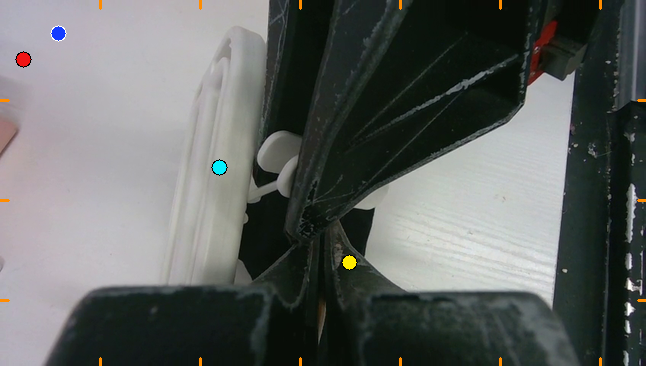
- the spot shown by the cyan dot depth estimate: 10 centimeters
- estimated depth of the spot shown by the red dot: 34 centimeters
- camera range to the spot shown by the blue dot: 34 centimeters
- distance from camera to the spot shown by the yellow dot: 9 centimeters
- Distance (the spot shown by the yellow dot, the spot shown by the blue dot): 42 centimeters
